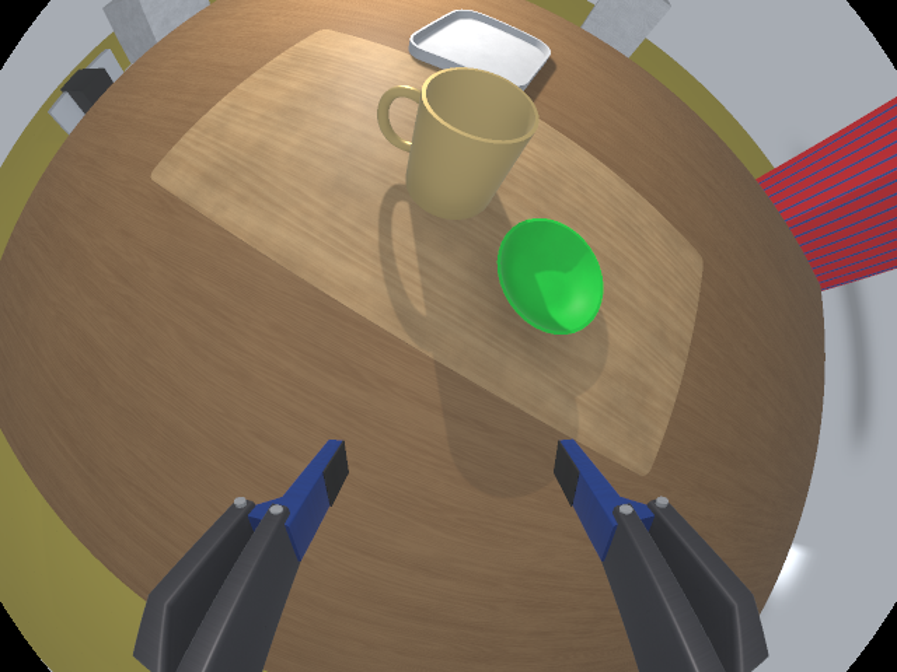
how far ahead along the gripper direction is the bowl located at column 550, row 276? 0.162 m
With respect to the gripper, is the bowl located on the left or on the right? right
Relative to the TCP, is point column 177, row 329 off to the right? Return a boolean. false
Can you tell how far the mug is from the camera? 0.195 m
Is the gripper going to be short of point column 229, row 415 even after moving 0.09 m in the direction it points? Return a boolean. false
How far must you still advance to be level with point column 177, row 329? 0.078 m
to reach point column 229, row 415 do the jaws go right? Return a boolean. false
